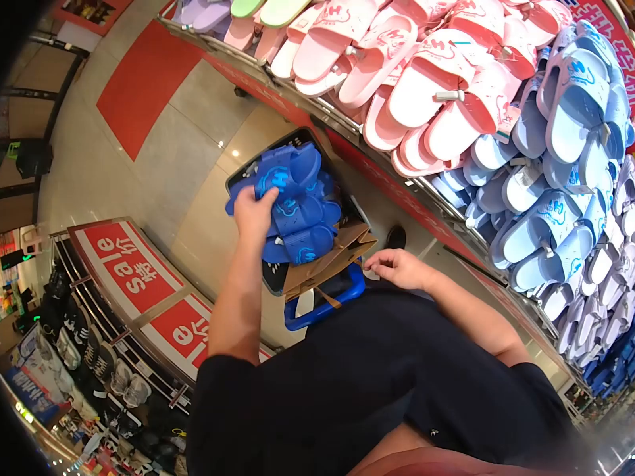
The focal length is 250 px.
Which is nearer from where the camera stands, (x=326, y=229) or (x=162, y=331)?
(x=326, y=229)

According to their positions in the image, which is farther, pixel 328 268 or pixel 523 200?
pixel 328 268

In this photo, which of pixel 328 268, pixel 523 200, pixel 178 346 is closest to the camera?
pixel 523 200

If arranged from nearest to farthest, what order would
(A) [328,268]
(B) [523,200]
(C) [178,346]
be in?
1. (B) [523,200]
2. (A) [328,268]
3. (C) [178,346]

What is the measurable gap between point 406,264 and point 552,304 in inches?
23.74

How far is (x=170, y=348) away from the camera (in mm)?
880

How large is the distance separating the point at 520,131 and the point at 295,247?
63.3 centimetres

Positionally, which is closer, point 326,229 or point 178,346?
point 326,229

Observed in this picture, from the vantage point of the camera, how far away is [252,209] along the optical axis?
0.451 metres

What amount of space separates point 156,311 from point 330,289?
40.03 inches

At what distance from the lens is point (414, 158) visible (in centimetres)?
41.9

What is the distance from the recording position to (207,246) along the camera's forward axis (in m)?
1.549

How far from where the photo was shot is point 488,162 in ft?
1.169

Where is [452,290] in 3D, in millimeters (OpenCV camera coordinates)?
(241, 95, 386)

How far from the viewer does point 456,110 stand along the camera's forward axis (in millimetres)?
333

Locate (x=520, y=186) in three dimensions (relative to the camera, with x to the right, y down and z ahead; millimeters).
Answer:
(392, -102, 348)

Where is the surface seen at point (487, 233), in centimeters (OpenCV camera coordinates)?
(47.5, -1.4, 56.8)

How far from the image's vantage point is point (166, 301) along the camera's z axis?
1161mm

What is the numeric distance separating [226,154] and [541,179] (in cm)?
151.7

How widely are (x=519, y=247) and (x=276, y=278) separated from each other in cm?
74.3

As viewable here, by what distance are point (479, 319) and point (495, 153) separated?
1.027ft

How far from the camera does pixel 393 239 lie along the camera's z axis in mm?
1315

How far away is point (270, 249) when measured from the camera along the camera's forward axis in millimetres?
778
